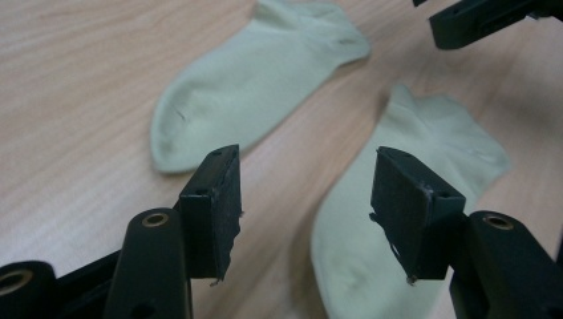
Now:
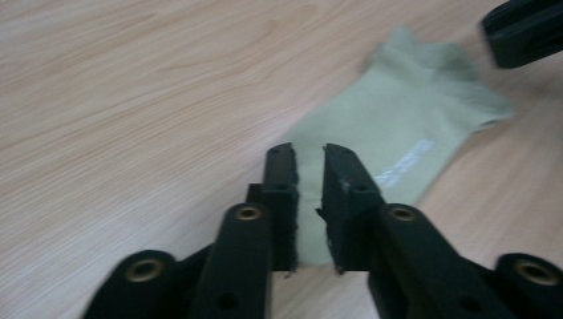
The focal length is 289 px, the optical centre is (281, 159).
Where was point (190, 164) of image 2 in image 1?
[80, 102]
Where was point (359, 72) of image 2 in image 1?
[248, 17]
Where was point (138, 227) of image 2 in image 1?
[26, 162]
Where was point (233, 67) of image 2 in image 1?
[122, 14]
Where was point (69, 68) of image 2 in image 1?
out of view
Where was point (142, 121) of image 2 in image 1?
[22, 66]
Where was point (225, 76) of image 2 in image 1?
[114, 22]
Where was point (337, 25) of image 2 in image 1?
out of view
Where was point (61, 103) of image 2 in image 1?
out of view
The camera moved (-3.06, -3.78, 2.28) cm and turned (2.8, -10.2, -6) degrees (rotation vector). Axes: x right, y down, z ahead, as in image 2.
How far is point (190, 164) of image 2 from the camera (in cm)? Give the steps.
In image 1: (80, 102)
Lens distortion: small
Without the rotation = (80, 102) rotated by (-2.8, 10.2, 6) degrees = (155, 105)
Parallax in y = 105 - 164 = -59 px
Pixels from centre = 105 - 159 = -54 px
Depth = (focal length × move down - pixels from centre × move ahead) / parallax = (289 × (-3.78) - (-54) × 2.28) / (-59) = (-1092.42 - (-123.12)) / (-59) = -969.3 / (-59) = 16.4 cm
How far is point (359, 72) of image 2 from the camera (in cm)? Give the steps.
In image 1: (248, 17)
Lens distortion: small
Without the rotation = (248, 17) rotated by (-2.8, 10.2, 6) degrees = (314, 34)
Parallax in x = 314 - 359 = -45 px
Pixels from centre = 314 - 281 = 33 px
Depth = (focal length × move right - pixels from centre × move ahead) / parallax = (289 × (-3.06) - 33 × 2.28) / (-45) = (-884.34 - 75.24) / (-45) = -959.58 / (-45) = 21.3 cm
